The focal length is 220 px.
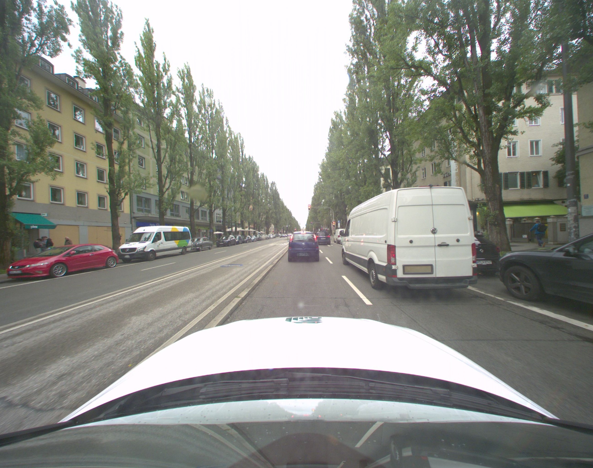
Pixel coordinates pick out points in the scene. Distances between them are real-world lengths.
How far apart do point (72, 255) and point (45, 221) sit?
41.9ft

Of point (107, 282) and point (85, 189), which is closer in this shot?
point (107, 282)

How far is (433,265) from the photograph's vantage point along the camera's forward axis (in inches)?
190

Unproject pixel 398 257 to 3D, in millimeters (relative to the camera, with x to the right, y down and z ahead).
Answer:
(2028, 514, 4611)

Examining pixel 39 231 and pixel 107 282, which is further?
pixel 39 231

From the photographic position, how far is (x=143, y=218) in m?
29.8

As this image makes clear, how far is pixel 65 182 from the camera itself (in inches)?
823

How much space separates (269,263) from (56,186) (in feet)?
77.6

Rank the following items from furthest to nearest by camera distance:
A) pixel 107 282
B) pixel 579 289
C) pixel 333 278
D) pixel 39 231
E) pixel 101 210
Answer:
pixel 101 210, pixel 39 231, pixel 107 282, pixel 333 278, pixel 579 289

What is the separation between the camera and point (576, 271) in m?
3.78

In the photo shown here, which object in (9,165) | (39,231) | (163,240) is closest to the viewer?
(9,165)

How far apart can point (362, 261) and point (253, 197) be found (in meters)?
71.2

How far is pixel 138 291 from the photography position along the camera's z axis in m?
5.70

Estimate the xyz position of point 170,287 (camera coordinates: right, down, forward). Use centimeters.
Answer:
(-345, 144, 588)

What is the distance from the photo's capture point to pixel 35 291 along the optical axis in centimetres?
692

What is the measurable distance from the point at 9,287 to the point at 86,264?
3.32 metres

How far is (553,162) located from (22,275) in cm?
3910

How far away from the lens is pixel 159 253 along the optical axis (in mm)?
16607

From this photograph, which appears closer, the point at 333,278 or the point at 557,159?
the point at 333,278

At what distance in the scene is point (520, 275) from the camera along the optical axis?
4815 millimetres

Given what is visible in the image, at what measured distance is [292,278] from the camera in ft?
24.0

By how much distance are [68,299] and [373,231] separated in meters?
8.04

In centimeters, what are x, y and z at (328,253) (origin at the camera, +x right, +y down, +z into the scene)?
(206, 147, 1618)
